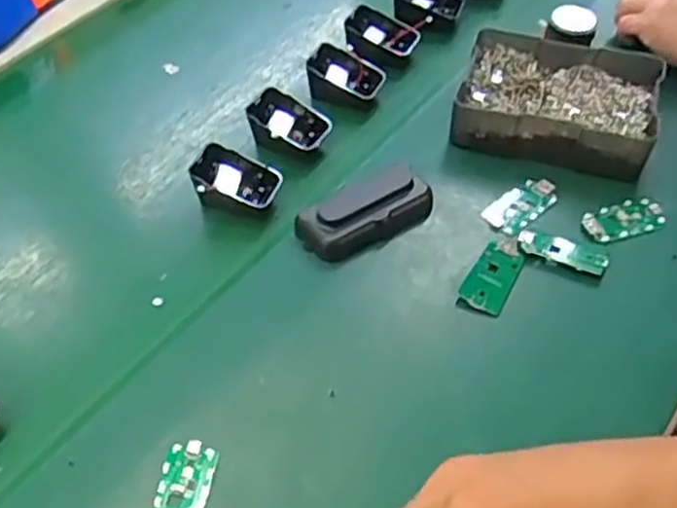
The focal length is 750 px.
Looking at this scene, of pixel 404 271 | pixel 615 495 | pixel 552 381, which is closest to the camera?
pixel 615 495

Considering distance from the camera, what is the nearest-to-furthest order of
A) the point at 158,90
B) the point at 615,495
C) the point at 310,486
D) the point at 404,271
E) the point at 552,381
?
1. the point at 615,495
2. the point at 310,486
3. the point at 552,381
4. the point at 404,271
5. the point at 158,90

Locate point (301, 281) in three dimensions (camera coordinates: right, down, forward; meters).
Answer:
(-0.028, 0.021, 0.559)

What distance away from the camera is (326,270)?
0.568 meters

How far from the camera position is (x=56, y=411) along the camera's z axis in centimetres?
51.0

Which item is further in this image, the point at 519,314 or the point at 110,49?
the point at 110,49

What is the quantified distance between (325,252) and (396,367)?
0.355 feet

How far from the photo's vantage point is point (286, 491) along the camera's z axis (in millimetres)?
453

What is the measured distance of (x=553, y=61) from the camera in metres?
0.692

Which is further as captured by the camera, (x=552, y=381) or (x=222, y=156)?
(x=222, y=156)

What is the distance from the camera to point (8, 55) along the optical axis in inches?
32.38

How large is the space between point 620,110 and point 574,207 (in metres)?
0.102

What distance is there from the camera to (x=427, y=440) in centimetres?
48.8

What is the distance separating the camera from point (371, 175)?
60.6 centimetres

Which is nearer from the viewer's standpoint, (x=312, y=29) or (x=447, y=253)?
(x=447, y=253)

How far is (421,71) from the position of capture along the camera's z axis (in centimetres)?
75.9

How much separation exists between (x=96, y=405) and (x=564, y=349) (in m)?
0.323

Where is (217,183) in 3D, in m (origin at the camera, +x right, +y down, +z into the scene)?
(-0.100, -0.058, 0.618)

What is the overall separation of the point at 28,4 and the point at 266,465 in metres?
0.611

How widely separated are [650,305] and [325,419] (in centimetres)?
24.7

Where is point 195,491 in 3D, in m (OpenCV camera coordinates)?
(-0.087, 0.145, 0.450)

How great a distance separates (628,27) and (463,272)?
32.8cm

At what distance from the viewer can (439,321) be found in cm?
54.4
